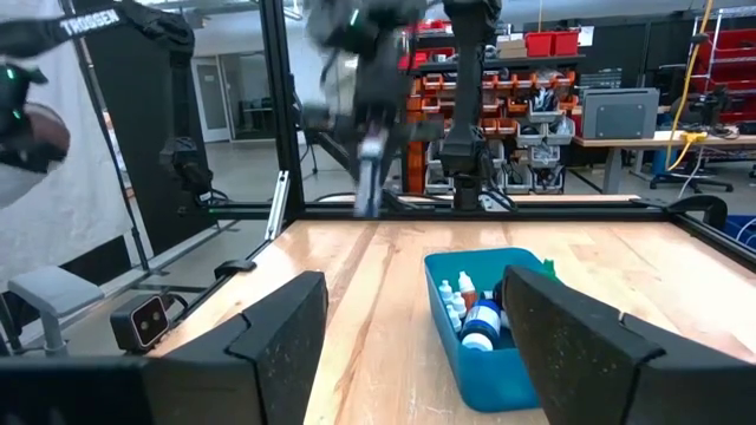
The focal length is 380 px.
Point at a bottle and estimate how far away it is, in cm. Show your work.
Position in the image: (481, 326)
Endpoints: (464, 323), (499, 326)
Apparent size = sqrt((499 - 464)^2 + (326 - 323)^2) = 35 px
True size: about 3.2 cm
Distance = focal length * true size / apparent size = 380 * 3.2 / 35 = 34.7 cm
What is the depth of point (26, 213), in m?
1.899
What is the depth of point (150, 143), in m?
2.522
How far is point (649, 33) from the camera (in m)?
3.571
